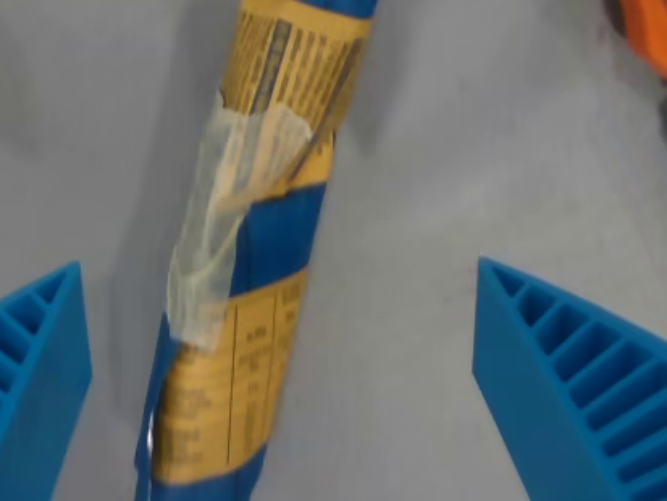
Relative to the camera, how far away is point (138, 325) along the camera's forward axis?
26.0cm

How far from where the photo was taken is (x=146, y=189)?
0.812ft

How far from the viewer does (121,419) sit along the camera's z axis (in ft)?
0.883

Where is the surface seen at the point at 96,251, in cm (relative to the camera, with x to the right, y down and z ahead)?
(-6.2, 0.0, 25.2)

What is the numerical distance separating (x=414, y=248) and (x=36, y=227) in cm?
9.8

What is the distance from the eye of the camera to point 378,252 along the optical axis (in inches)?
10.17

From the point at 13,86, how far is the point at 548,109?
0.132 m

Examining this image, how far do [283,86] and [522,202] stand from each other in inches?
3.18

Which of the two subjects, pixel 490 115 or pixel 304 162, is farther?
pixel 490 115

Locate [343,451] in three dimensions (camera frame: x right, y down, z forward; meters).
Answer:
(0.003, 0.057, 0.277)

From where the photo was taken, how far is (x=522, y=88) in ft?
0.808

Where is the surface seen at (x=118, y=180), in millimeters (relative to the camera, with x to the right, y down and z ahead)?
(-54, -18, 246)

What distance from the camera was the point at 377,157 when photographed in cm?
25.0

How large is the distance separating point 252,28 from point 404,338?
0.099 meters

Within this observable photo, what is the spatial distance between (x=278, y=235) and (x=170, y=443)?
5.7 cm

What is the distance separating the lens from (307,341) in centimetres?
26.5

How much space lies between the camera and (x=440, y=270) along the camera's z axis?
0.857 feet

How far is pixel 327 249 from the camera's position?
257 mm

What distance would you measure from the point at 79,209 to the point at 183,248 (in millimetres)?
39

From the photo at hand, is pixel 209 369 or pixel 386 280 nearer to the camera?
pixel 209 369

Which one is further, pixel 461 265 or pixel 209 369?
pixel 461 265
